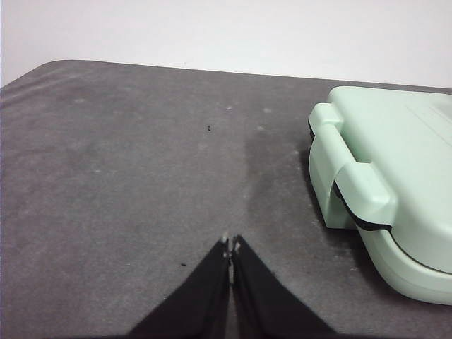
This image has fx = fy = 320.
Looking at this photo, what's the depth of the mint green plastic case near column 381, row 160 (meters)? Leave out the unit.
0.243
